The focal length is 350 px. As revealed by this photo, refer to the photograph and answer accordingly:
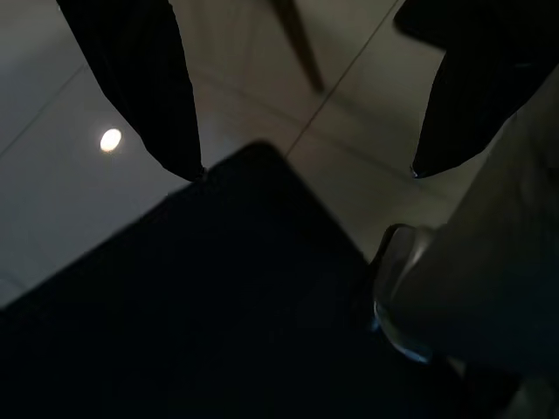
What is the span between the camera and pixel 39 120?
897 millimetres

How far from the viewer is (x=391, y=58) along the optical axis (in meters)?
0.803

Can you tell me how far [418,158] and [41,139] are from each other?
1016 millimetres

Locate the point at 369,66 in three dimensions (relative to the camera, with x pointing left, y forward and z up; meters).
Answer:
(-0.212, 0.808, 0.352)

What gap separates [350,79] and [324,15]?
0.202 meters

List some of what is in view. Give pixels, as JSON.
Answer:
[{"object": "dark mat", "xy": [219, 298]}]

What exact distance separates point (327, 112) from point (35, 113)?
76.3cm

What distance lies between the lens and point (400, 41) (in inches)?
32.33

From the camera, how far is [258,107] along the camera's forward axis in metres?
0.807

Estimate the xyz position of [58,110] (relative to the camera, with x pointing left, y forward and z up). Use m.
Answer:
(0.575, 0.903, 0.280)

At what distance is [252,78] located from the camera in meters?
0.833

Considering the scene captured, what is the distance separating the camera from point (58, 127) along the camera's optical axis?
88.3 cm

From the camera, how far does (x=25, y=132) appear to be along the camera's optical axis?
889 millimetres

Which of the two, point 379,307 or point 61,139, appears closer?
point 379,307

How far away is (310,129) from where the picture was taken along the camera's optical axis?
0.780 meters

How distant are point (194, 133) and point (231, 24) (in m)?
0.911
